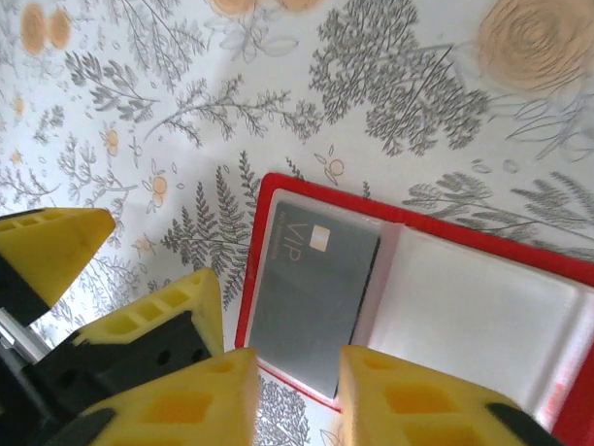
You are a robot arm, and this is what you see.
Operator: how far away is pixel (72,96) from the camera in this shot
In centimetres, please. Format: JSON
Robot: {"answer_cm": 28.6}
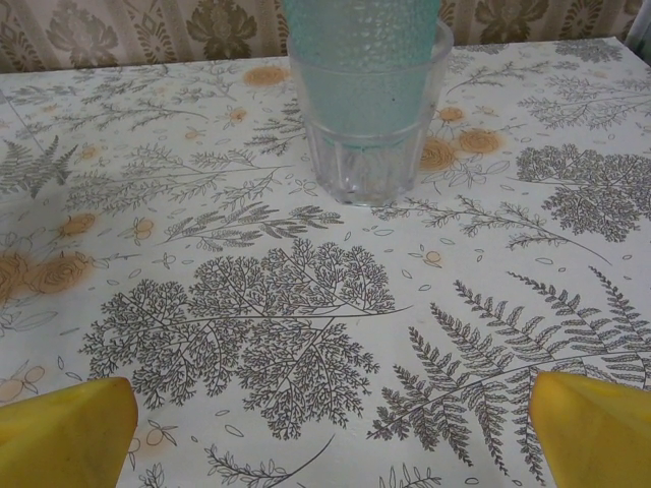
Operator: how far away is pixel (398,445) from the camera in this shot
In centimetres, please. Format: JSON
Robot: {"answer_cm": 15.7}
